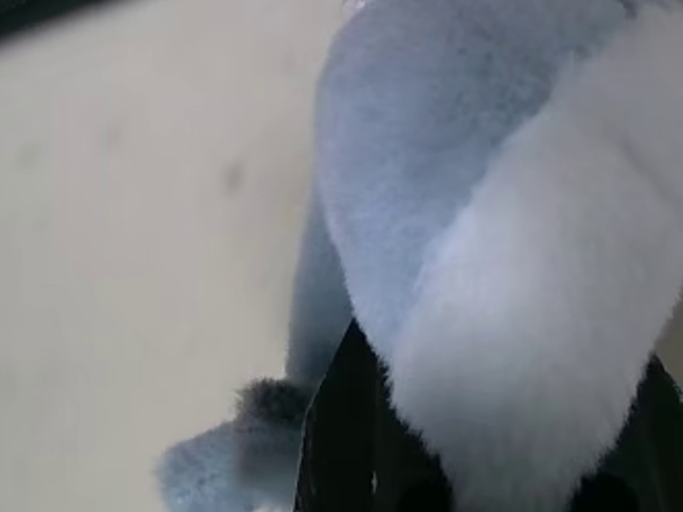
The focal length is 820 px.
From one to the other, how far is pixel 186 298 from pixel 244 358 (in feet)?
0.053

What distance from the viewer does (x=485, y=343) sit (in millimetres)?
65

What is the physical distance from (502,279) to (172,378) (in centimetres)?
11.1

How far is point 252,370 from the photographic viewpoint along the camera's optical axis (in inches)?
6.38

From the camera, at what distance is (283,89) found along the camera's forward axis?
0.481 feet

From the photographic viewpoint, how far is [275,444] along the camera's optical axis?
3.94 inches

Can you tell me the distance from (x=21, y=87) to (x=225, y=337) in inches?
2.31

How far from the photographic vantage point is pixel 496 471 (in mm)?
66

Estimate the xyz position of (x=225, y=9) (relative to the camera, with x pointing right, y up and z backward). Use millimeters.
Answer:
(-20, 43, -143)

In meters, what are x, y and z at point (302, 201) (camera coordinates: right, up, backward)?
(-0.007, 0.010, -0.152)

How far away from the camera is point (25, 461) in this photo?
0.561ft

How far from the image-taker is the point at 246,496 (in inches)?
3.85

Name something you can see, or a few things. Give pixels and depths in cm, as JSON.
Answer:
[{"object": "grey-and-white fuzzy tag", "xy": [508, 180], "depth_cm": 6.7}]

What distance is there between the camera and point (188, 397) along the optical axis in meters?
0.165
